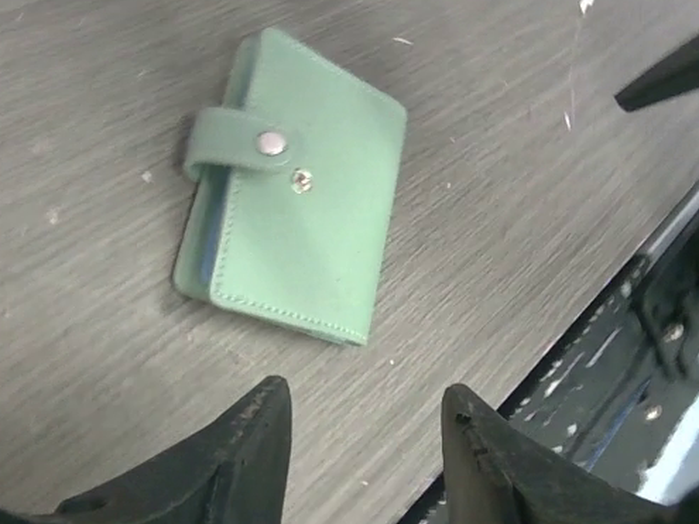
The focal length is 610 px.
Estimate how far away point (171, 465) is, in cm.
9.3
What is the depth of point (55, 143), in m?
0.196
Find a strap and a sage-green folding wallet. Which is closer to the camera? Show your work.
Strap: pixel (226, 137), depth: about 20.3 cm
Sage-green folding wallet: pixel (297, 147), depth: about 22.3 cm
Depths: 20.3 < 22.3
Answer: strap
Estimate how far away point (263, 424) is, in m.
0.113
